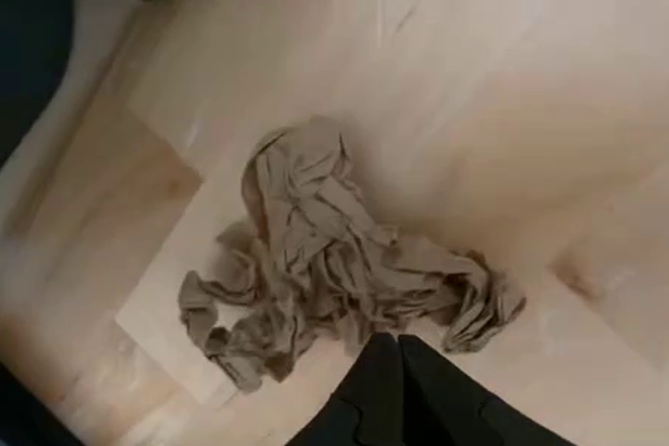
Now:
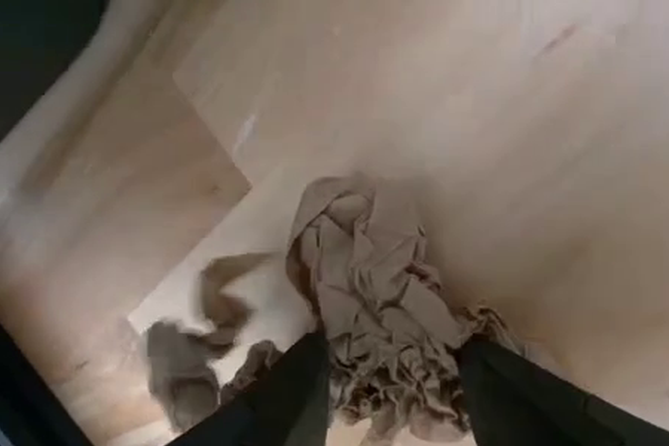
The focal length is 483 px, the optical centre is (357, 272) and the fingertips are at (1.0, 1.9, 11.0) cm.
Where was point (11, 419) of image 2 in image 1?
[17, 442]
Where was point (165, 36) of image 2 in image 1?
[118, 74]
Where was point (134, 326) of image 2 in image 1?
[121, 325]
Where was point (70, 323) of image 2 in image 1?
[61, 341]
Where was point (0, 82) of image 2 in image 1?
out of view
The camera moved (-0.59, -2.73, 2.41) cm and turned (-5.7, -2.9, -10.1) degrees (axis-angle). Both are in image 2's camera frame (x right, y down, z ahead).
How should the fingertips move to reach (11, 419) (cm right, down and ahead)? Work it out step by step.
In image 1: (17, 442)
Lens distortion: small
With the camera's turn undone = (17, 442) rotated by (5.7, 2.9, 10.1) degrees = (41, 329)
Disparity in y = 329 - 419 = -90 px
Pixels from centre = 329 - 272 = 57 px
Depth = (focal length * move down - pixels from centre * move ahead) / disparity = (483 * (-2.73) - 57 * 2.41) / (-90) = (-1318.59 - 137.37) / (-90) = -1455.96 / (-90) = 16.2 cm
Right of the camera ≈ -11.8 cm
Down from the camera ≈ 5.0 cm
From the fingertips = (right, down, depth) - fingertips = (-11.8, 5.0, 16.2) - (1.0, 1.9, 11.0) = (-12.8, 3.1, 5.2) cm
Between the fingers? no
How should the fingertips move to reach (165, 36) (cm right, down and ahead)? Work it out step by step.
In image 1: (118, 74)
Lens distortion: small
With the camera's turn undone = (118, 74) rotated by (5.7, 2.9, 10.1) degrees = (180, -18)
Disparity in y = -18 - 36 = -54 px
Pixels from centre = -18 - 272 = -290 px
Depth = (focal length * move down - pixels from centre * move ahead) / disparity = (483 * (-2.73) - (-290) * 2.41) / (-54) = (-1318.59 - (-698.9)) / (-54) = -619.69 / (-54) = 11.5 cm
Right of the camera = (x - centre x) * depth / focal length = (165 - 357) * 11.5 / 483 = -4.6 cm
Down from the camera = (y - centre y) * depth / focal length = (36 - 272) * 11.5 / 483 = -5.6 cm
From the fingertips = (right, down, depth) - fingertips = (-4.6, -5.6, 11.5) - (1.0, 1.9, 11.0) = (-5.6, -7.5, 0.5) cm
Between the fingers? no
